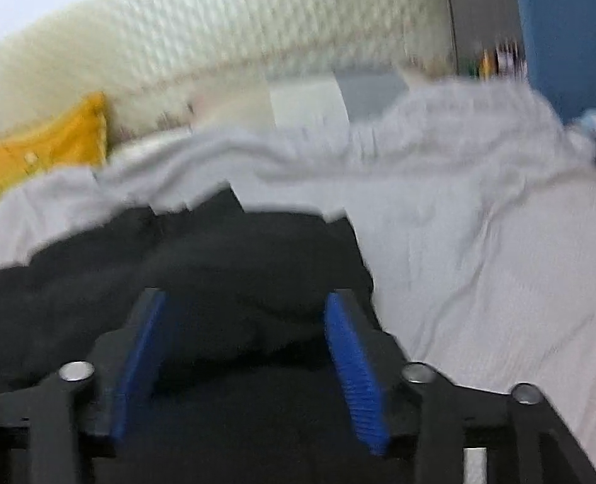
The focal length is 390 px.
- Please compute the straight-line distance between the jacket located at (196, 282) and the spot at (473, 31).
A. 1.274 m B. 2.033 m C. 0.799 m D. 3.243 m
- A. 1.274 m
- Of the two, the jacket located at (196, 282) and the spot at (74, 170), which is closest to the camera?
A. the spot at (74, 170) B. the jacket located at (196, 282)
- B. the jacket located at (196, 282)
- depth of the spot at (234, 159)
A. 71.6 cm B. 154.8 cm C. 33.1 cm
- A. 71.6 cm
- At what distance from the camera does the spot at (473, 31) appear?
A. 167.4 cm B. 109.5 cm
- B. 109.5 cm
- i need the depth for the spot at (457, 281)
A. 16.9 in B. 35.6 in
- A. 16.9 in
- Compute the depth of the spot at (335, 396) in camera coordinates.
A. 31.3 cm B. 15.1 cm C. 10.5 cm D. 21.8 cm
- A. 31.3 cm
